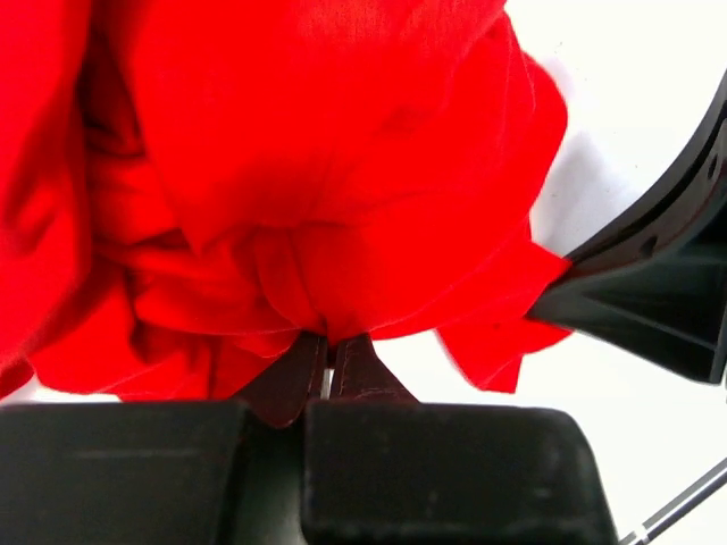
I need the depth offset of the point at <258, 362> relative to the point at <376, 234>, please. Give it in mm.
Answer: Roughly 29 mm
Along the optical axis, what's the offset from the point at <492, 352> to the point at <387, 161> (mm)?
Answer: Roughly -84 mm
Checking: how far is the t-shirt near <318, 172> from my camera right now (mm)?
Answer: Roughly 124 mm
